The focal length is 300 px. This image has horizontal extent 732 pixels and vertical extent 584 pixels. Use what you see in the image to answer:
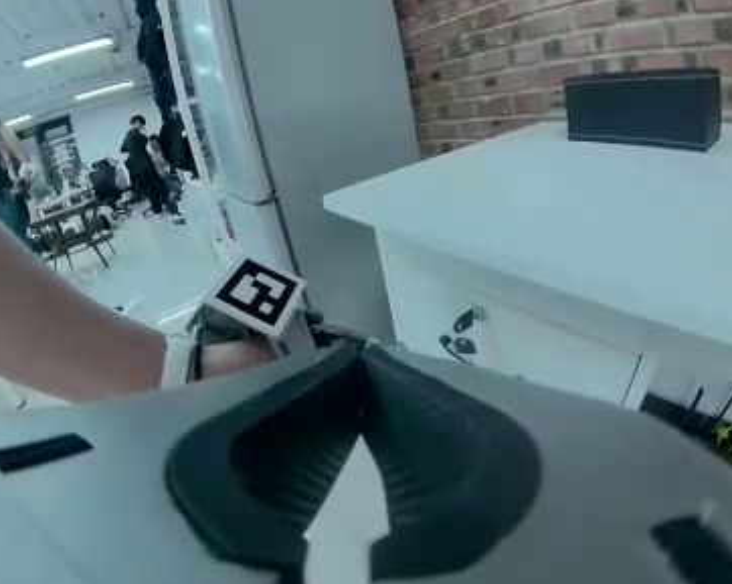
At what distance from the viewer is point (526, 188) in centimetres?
25.5

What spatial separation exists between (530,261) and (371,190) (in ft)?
0.760

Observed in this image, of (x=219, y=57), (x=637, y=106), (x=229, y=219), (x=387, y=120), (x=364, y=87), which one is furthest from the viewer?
(x=229, y=219)

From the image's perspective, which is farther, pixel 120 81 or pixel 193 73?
pixel 120 81

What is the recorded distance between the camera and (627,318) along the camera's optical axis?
17.6 cm

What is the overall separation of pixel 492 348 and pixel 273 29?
2.378 ft

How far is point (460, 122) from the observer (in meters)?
0.756

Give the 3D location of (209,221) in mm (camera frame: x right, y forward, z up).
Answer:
(-1088, 1935, 441)

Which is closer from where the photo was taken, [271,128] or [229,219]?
[271,128]

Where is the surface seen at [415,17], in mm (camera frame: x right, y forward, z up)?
(154, 644, 786)

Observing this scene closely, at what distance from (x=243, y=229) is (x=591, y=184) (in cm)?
87.8

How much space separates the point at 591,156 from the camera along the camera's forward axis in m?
0.290

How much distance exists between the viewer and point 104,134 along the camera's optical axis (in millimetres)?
4124

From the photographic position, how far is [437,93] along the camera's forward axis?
0.758 metres

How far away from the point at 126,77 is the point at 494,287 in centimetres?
688.4

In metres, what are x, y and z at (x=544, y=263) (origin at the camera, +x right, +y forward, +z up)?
(0.100, 0.158, 0.011)

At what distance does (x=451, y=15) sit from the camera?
0.565 m

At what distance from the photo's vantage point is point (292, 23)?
0.496 meters

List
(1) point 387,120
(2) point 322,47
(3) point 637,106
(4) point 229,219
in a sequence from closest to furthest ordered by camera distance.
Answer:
(3) point 637,106 → (2) point 322,47 → (1) point 387,120 → (4) point 229,219

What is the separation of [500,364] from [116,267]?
11.478 ft

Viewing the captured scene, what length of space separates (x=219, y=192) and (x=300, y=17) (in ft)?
2.280

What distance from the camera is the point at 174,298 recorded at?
6.337 feet
